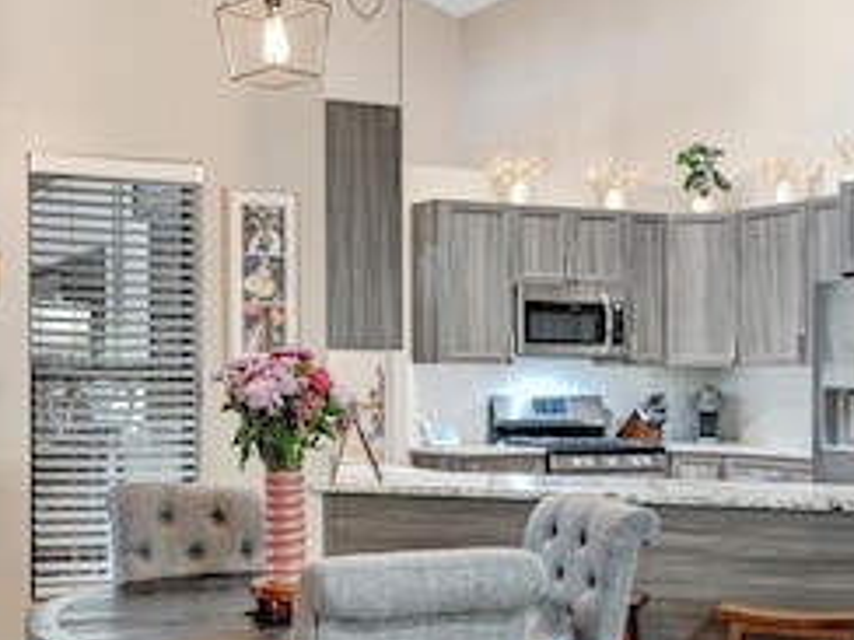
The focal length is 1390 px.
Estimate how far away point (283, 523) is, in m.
3.13
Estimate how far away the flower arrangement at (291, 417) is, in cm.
302.1
